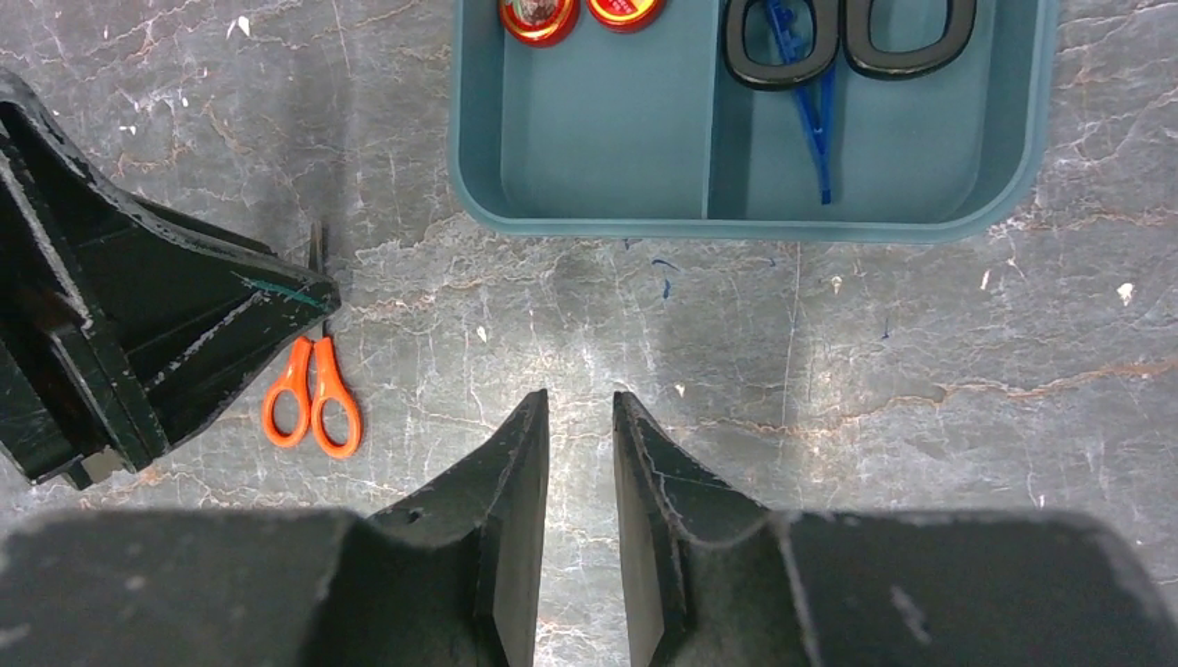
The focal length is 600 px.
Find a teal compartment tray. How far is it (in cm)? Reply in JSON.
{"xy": [616, 142], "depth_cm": 19.5}
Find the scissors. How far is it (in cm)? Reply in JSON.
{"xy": [292, 381], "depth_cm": 23.9}
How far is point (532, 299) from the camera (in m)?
0.21
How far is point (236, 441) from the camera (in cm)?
25.3
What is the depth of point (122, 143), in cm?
25.9
